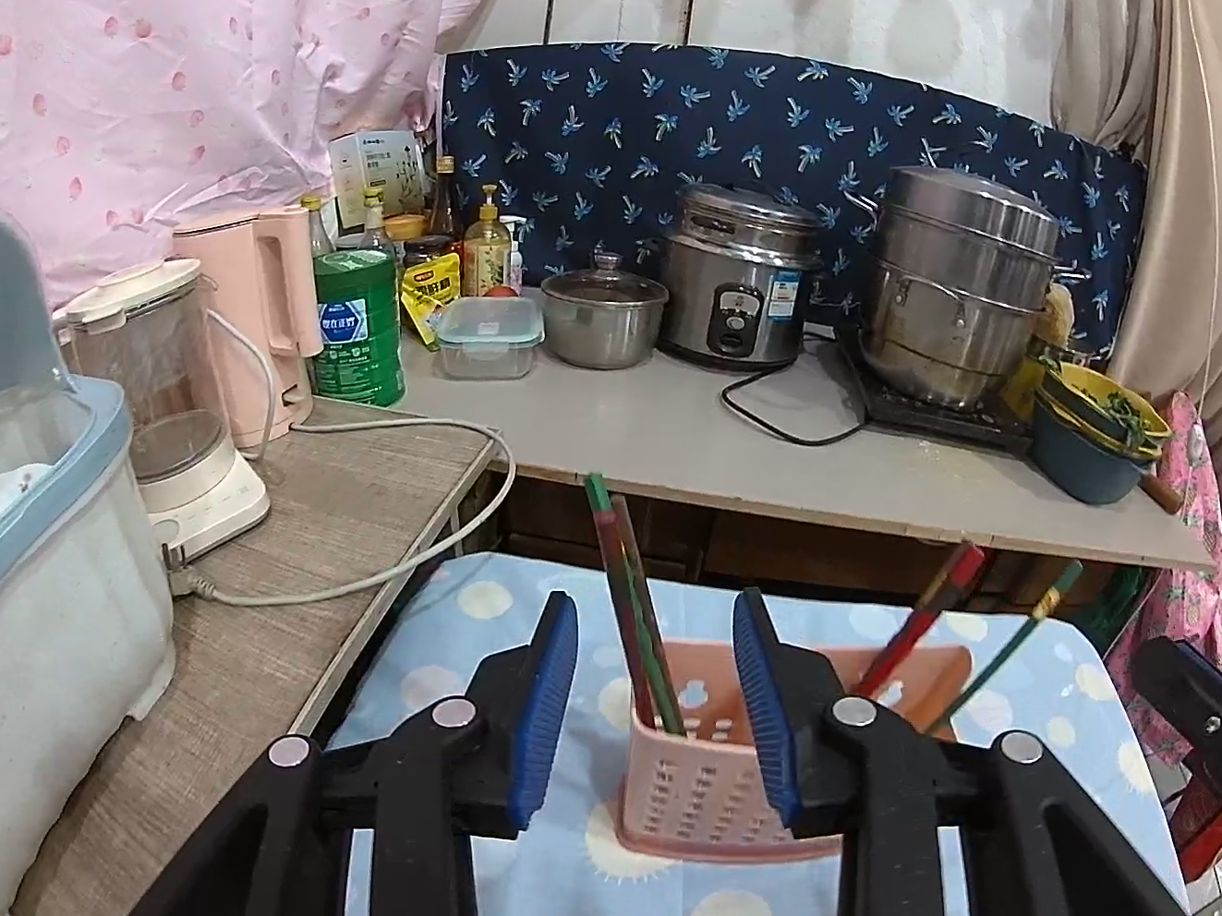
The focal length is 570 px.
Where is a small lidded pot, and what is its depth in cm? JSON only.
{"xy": [601, 319], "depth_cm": 77.0}
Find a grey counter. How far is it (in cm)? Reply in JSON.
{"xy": [652, 430], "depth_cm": 67.5}
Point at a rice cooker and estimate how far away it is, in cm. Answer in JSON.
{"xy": [735, 292], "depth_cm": 77.4}
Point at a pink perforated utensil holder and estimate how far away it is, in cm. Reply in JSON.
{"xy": [707, 781], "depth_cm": 23.8}
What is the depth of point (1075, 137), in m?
0.758
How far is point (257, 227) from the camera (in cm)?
41.1
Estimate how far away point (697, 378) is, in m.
0.826
